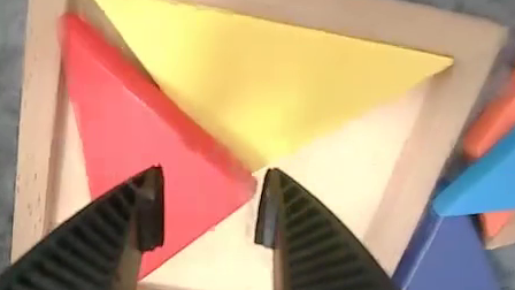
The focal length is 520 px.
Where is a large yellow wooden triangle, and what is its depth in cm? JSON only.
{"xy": [254, 73], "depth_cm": 14.4}
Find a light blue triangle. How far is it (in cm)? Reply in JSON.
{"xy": [507, 173], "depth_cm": 14.8}
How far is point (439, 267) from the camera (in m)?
0.169
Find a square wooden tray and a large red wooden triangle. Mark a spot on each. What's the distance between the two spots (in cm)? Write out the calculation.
Square wooden tray: at (45, 115), depth: about 15.4 cm
Large red wooden triangle: at (133, 143), depth: about 15.2 cm
Difference in the image plane: about 2.7 cm
Depth difference = 15.4 - 15.2 = 0.2 cm
Straight-line distance = sqrt(difference in the image plane^2 + depth difference^2) = sqrt(2.7^2 + 0.2^2) = 2.7 cm
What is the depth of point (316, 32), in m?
0.137
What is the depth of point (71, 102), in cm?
15.6
